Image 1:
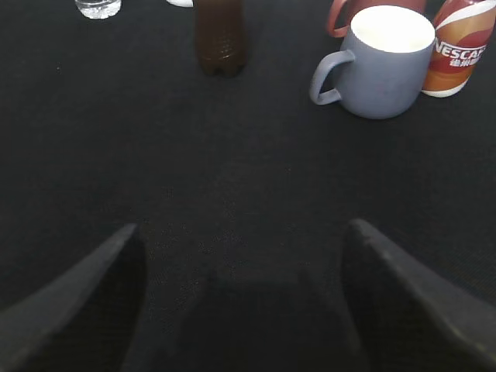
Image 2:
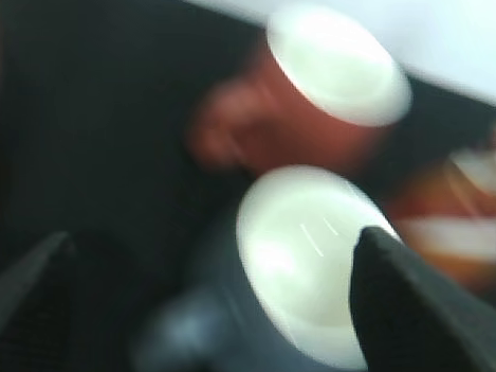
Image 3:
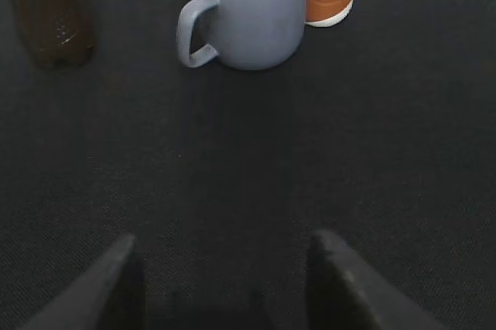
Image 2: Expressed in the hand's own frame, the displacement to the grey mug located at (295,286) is 1.1 inches to the right, 1.8 inches down and 2.0 inches forward.
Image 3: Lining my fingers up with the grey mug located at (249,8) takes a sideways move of 0.8 inches to the right.
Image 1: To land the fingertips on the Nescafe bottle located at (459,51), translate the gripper 7.9 inches to the right, 1.1 inches up and 10.2 inches forward.
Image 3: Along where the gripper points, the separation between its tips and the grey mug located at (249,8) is 10.1 inches.
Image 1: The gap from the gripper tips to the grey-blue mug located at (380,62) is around 10.2 inches.
